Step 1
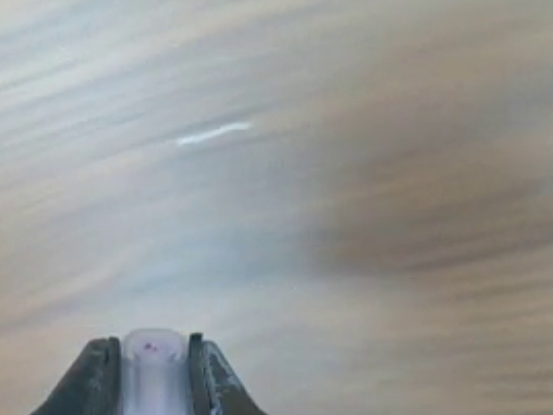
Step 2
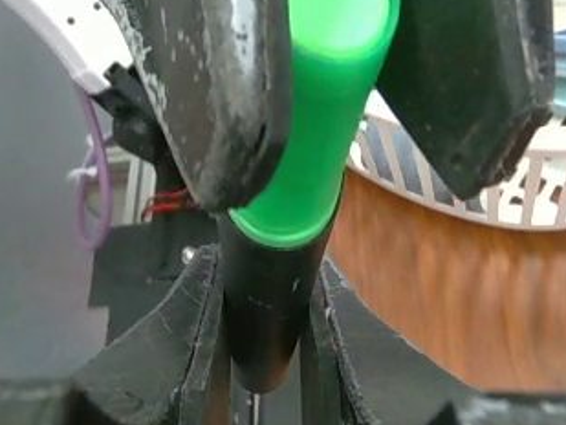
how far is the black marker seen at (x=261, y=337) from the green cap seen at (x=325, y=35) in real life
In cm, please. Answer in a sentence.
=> That's roughly 6.7 cm.
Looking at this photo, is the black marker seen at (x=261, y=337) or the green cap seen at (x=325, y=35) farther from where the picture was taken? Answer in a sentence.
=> The black marker is the farther one.
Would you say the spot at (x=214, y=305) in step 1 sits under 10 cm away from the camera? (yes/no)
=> No
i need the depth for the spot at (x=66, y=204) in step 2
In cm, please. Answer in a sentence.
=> That's 59.1 cm.
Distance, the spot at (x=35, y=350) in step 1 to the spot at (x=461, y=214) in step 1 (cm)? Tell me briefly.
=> About 13.3 cm apart.
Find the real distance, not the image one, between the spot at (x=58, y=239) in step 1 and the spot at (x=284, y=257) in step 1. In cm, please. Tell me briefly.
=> 6.8 cm or so.
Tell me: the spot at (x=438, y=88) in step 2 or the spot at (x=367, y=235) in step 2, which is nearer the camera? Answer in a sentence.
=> Pretty sure it's the spot at (x=438, y=88) in step 2.
